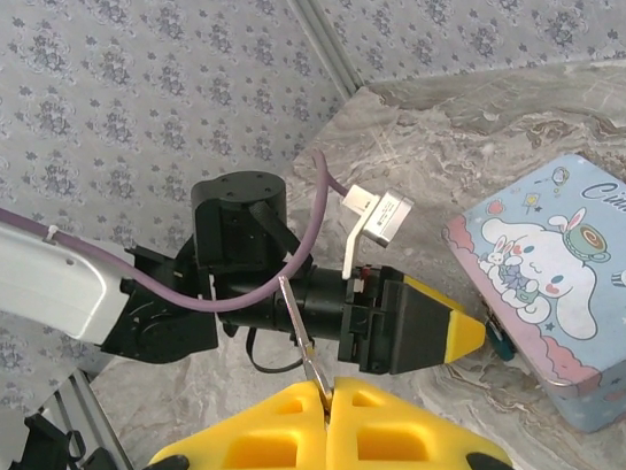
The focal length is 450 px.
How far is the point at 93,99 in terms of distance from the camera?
66.6 cm

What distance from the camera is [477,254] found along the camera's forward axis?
1.126 ft

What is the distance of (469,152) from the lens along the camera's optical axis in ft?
1.851

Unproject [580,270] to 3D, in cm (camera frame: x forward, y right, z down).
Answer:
(28.4, 17.3, 2.3)

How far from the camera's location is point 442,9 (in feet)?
2.214

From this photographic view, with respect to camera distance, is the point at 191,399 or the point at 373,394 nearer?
the point at 373,394

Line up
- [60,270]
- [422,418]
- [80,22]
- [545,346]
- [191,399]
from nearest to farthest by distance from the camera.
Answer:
[422,418] → [545,346] → [60,270] → [191,399] → [80,22]

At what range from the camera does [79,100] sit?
656 millimetres

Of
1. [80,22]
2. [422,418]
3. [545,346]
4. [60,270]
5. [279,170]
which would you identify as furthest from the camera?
[279,170]

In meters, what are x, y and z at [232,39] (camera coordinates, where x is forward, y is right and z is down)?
(0.779, -0.140, -0.340)

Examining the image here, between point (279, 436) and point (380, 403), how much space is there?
0.019 meters

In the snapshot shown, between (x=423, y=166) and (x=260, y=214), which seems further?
(x=423, y=166)

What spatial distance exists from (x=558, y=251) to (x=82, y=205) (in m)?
0.645

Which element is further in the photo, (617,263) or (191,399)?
(191,399)

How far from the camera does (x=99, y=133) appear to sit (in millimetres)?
679

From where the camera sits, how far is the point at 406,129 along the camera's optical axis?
683 millimetres

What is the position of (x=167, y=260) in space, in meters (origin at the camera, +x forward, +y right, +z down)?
(0.361, -0.117, 0.020)

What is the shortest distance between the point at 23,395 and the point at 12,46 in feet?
1.651

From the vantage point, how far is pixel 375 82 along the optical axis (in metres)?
0.905

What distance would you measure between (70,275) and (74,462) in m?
0.374

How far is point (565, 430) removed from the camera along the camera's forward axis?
30.1 centimetres

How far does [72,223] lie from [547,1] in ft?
2.396

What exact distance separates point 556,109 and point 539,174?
8.79 inches
